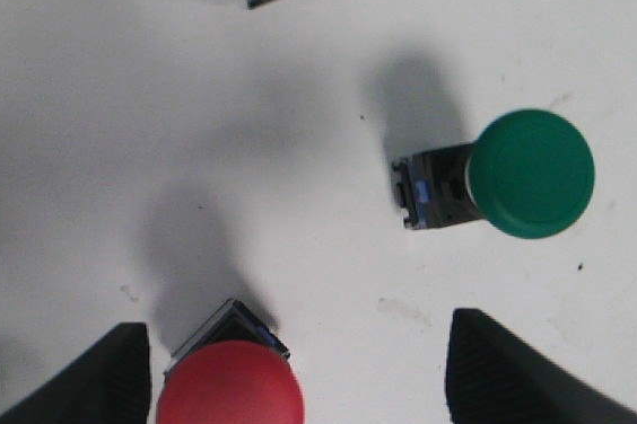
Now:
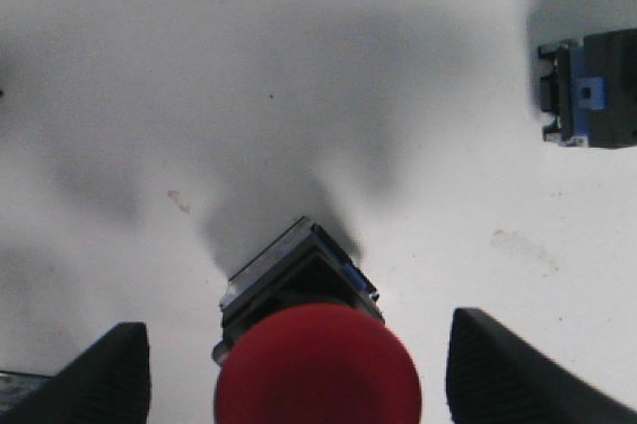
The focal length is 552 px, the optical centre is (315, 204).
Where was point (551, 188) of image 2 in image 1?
[417, 263]
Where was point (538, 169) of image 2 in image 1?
[405, 249]
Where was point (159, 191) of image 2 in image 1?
[114, 286]
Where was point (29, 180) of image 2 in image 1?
[8, 286]
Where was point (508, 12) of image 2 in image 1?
[368, 140]
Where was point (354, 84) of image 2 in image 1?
[262, 195]
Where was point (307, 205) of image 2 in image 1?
[233, 290]
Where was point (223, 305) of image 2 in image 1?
[165, 371]
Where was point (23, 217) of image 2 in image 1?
[1, 316]
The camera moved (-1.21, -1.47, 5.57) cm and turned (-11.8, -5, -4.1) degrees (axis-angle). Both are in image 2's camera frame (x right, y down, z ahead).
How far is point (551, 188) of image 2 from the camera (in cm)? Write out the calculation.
Match in image 1: (417, 263)
Lens distortion: small
Without the rotation = (417, 263) rotated by (11.8, 5, 4.1) degrees = (467, 158)
Shift in x = 467 - 551 = -84 px
Pixels from centre = 467 - 315 = 152 px
Depth = (focal length * move right - pixels from centre * move ahead) / shift = (552 * (-1.21) - 152 * 5.57) / (-84) = (-667.92 - 846.64) / (-84) = -1514.56 / (-84) = 18.0 cm
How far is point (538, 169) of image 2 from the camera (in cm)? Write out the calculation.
Match in image 1: (405, 249)
Lens distortion: small
Without the rotation = (405, 249) rotated by (11.8, 5, 4.1) degrees = (456, 143)
Shift in x = 456 - 538 = -82 px
Pixels from centre = 456 - 315 = 141 px
Depth = (focal length * move right - pixels from centre * move ahead) / shift = (552 * (-1.21) - 141 * 5.57) / (-82) = (-667.92 - 785.37) / (-82) = -1453.29 / (-82) = 17.7 cm
